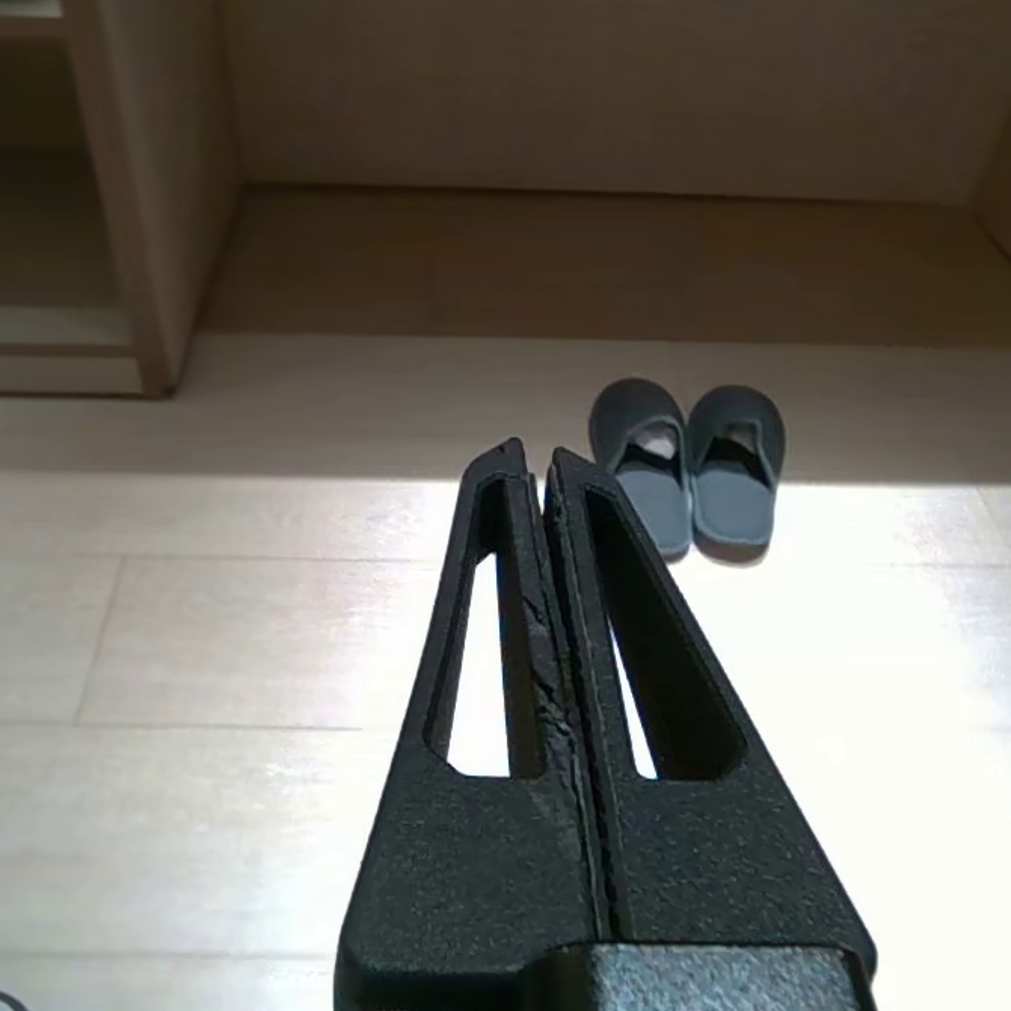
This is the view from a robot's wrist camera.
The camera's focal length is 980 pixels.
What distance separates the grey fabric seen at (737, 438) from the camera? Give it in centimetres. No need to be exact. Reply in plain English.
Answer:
The estimated depth of the grey fabric seen at (737, 438) from the camera is 108 centimetres.
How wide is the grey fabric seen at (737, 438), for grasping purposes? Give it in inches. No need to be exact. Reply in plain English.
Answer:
In reality, the grey fabric seen at (737, 438) is 4 inches wide.
